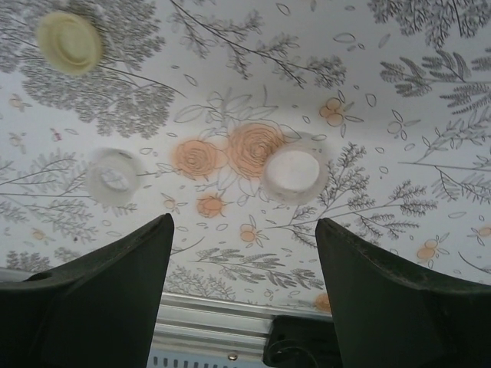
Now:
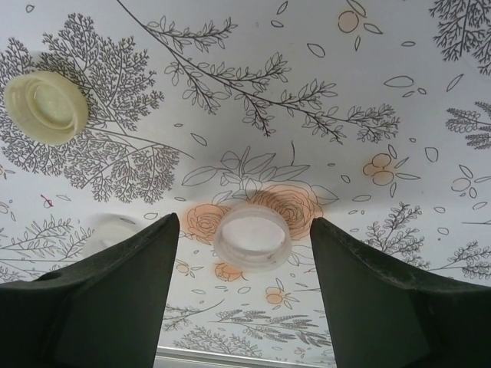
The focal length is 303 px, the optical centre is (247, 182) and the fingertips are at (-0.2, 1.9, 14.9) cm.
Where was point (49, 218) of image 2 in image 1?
[56, 152]
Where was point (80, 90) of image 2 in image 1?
[97, 32]
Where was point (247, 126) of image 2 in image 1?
[229, 70]
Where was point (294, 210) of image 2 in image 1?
[266, 147]
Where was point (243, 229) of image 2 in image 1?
[223, 165]
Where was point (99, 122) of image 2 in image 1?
[110, 61]
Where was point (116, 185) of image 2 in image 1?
[118, 120]
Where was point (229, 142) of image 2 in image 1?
[215, 84]
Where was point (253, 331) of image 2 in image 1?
[228, 271]
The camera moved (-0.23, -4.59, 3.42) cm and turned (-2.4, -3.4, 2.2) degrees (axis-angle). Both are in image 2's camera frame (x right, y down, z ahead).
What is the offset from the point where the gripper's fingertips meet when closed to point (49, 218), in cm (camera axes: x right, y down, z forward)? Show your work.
In image 1: (56, 152)
Lens distortion: small
Corrected for the turn = (56, 152) rotated by (2.4, 3.4, -2.2) degrees = (78, 147)
Parallax in y = 147 − 218 = -71 px
Pixels from centre = 147 − 182 = -35 px
Depth = (focal length × move down − pixels from centre × move ahead) / parallax = (303 × (-4.59) − (-35) × 3.42) / (-71) = (-1390.77 − (-119.7)) / (-71) = -1271.07 / (-71) = 17.9 cm
Right of the camera = (x − centre x) × depth / focal length = (49 − 247) × 17.9 / 303 = -11.7 cm
Down from the camera = (y − centre y) × depth / focal length = (218 − 182) × 17.9 / 303 = 2.1 cm
Offset = (right, down, depth) − fingertips = (-11.7, 2.1, 17.9) − (-0.2, 1.9, 14.9) = (-11.5, 0.2, 3.0) cm
Between the fingers? no
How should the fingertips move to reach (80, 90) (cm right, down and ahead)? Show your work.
In image 1: (97, 32)
Lens distortion: small
Corrected for the turn = (97, 32) rotated by (2.4, 3.4, -2.2) degrees = (110, 26)
Parallax in y = 26 − 90 = -64 px
Pixels from centre = 26 − 182 = -156 px
Depth = (focal length × move down − pixels from centre × move ahead) / parallax = (303 × (-4.59) − (-156) × 3.42) / (-64) = (-1390.77 − (-533.52)) / (-64) = -857.25 / (-64) = 13.4 cm
Right of the camera ≈ -7.5 cm
Down from the camera ≈ -4.2 cm
Offset = (right, down, depth) − fingertips = (-7.5, -4.2, 13.4) − (-0.2, 1.9, 14.9) = (-7.3, -6.1, -1.5) cm
Between the fingers? no
